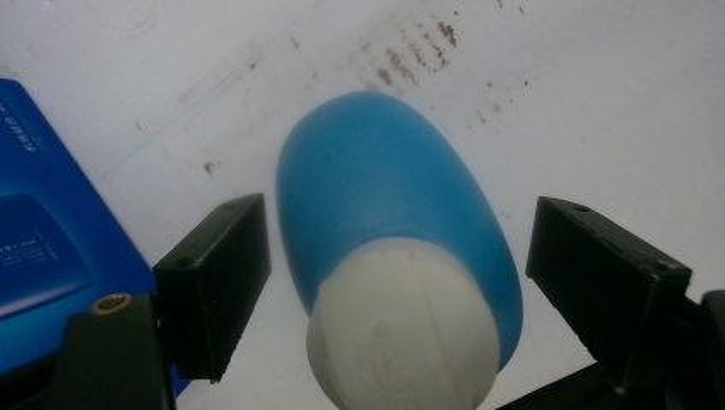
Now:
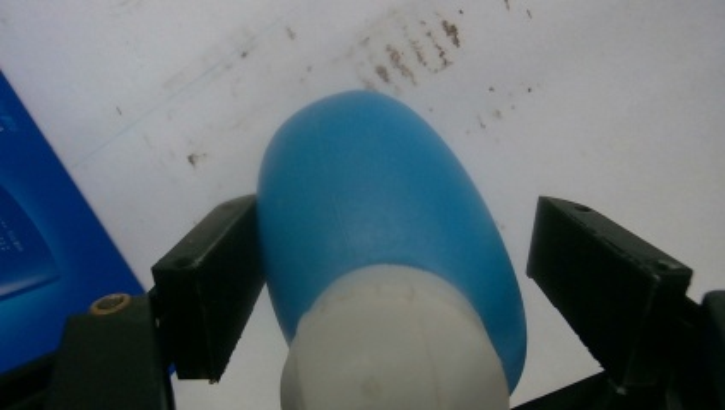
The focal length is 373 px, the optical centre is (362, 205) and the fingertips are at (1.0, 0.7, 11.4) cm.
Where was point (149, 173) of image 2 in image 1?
[169, 183]
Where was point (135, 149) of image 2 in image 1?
[155, 161]
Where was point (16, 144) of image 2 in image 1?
[46, 162]
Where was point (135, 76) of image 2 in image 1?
[152, 92]
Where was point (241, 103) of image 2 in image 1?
[252, 112]
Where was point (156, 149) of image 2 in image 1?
[174, 160]
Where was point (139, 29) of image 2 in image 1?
[154, 49]
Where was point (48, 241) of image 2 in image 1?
[79, 251]
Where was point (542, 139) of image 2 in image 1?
[541, 129]
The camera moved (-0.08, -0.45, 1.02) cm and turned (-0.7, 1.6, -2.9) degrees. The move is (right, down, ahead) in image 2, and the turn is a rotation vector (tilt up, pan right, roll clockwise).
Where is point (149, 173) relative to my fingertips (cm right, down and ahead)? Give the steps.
Match in image 1: (169, 183)
Lens distortion: small
With the camera's turn undone = (169, 183) rotated by (0.7, -1.6, 2.9) degrees = (157, 168)
Disparity in x = 157 - 149 = 8 px, too small to triangulate
Depth: about 24.8 cm
Right of the camera: about -14.3 cm
Down from the camera: about -2.2 cm
From the fingertips = (right, down, depth) - fingertips = (-14.3, -2.2, 24.8) - (1.0, 0.7, 11.4) = (-15.3, -2.9, 13.4) cm
Between the fingers? no
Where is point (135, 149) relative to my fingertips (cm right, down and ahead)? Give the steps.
Match in image 1: (155, 161)
Lens distortion: small
With the camera's turn undone = (155, 161) rotated by (0.7, -1.6, 2.9) degrees = (143, 145)
Disparity in x = 143 - 135 = 8 px, too small to triangulate
Depth: about 24.6 cm
Right of the camera = (x - centre x) * depth / focal length = (135 - 362) * 24.6 / 373 = -15.0 cm
Down from the camera = (y - centre y) * depth / focal length = (149 - 205) * 24.6 / 373 = -3.7 cm
From the fingertips = (right, down, depth) - fingertips = (-15.0, -3.7, 24.6) - (1.0, 0.7, 11.4) = (-16.0, -4.4, 13.2) cm
Between the fingers? no
